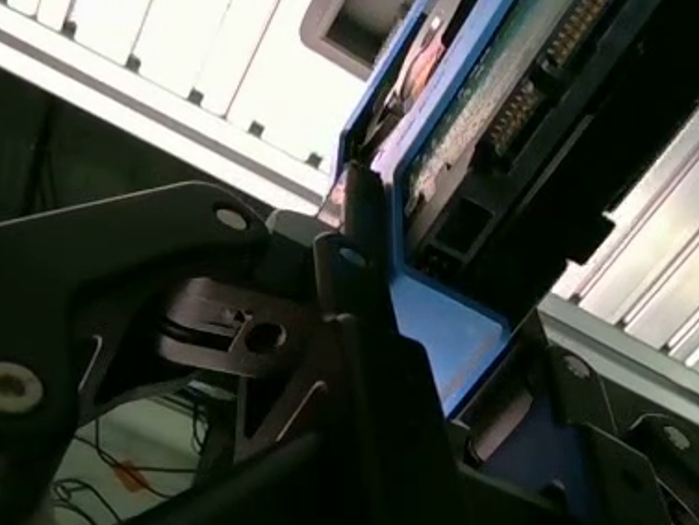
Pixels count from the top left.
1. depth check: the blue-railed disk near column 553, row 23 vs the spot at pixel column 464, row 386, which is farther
the spot at pixel column 464, row 386
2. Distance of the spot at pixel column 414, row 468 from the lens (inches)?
3.1 inches
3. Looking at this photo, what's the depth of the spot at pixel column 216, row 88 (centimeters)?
44.3 centimeters
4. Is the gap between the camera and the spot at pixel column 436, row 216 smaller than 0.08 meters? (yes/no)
no
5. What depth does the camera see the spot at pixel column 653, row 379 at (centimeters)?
51.9 centimeters
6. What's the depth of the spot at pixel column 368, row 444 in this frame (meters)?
0.078 meters
